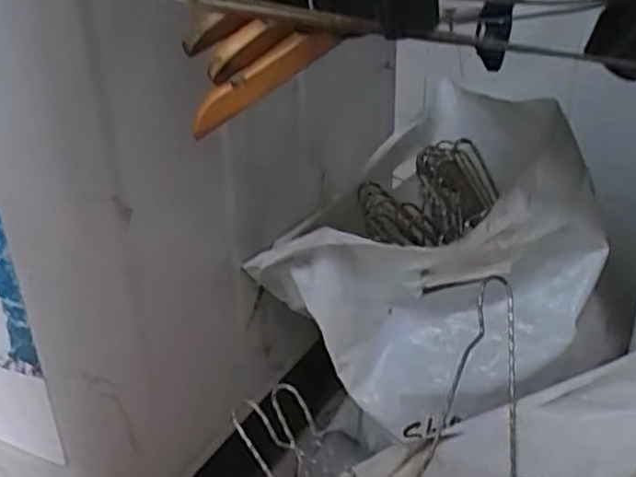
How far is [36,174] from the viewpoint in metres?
0.493

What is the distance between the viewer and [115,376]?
0.544m

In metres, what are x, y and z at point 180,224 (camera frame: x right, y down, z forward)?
(-0.116, -0.012, 0.598)

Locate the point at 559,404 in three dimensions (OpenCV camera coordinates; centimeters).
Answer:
(16.8, 11.6, 50.1)

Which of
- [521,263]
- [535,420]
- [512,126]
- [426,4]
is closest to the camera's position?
[426,4]

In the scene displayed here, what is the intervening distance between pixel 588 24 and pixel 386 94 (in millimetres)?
344

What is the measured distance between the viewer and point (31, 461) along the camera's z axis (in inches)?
23.23

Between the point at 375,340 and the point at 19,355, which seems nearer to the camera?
the point at 19,355

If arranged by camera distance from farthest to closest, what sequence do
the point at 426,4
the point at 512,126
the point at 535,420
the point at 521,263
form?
the point at 512,126 > the point at 521,263 > the point at 535,420 > the point at 426,4

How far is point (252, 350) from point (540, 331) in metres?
0.284

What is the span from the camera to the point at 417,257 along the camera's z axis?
53.8 centimetres

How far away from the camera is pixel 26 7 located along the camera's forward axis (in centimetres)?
44.8

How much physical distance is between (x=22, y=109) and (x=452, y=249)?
318 millimetres

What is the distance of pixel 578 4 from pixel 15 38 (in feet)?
1.195

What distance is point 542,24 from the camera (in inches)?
18.70

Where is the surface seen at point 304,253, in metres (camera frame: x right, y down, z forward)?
(-0.012, 0.013, 0.590)

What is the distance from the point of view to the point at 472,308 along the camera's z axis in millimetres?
600

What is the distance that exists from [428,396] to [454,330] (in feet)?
0.200

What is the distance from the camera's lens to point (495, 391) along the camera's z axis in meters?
0.627

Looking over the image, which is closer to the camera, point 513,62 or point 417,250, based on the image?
point 417,250

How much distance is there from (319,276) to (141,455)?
0.218 metres

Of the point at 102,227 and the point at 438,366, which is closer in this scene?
the point at 102,227

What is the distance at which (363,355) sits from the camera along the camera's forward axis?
24.20 inches
